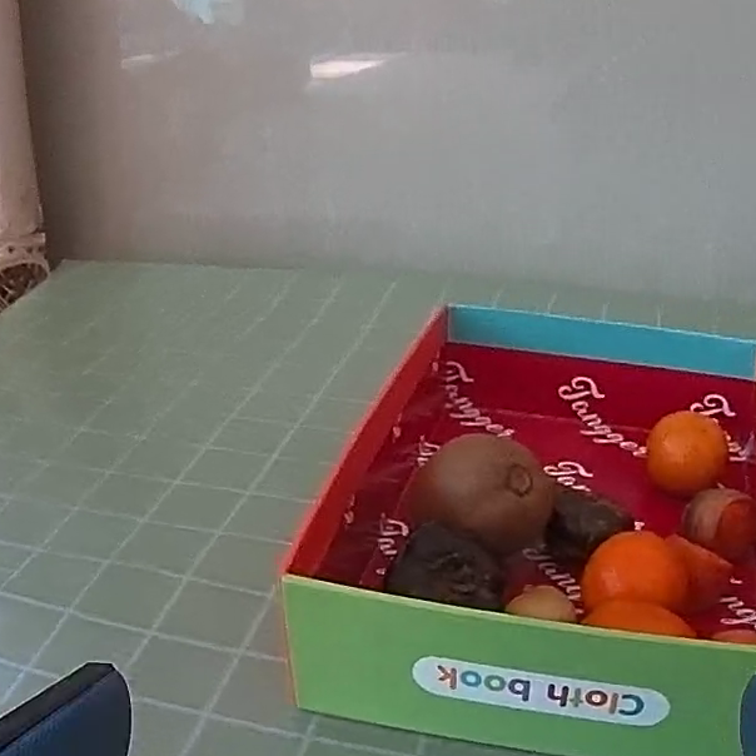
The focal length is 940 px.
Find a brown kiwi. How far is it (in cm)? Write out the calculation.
Location: (485, 492)
Edges: (422, 467), (550, 511)
Apparent size = √((550 - 422)² + (511 - 467)²) = 135 px
Real size ≈ 4.9 cm
Depth = focal length · real size / apparent size = 940 · 4.9 / 135 = 34.1 cm
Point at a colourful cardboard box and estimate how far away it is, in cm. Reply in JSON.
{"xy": [516, 686], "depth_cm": 26.8}
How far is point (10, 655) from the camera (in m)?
0.310
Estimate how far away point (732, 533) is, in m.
0.357
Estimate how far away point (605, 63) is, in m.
0.596
